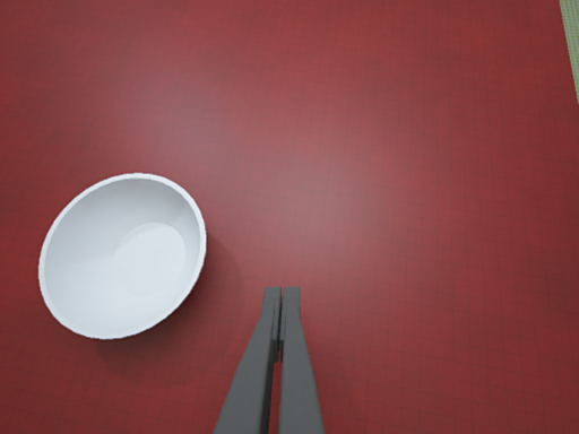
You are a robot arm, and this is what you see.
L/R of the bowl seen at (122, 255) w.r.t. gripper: left
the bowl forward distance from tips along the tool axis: 0.038 m
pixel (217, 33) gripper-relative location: 0.069 m to the left, 0.147 m up, 0.186 m forward
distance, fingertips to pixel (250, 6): 0.274 m
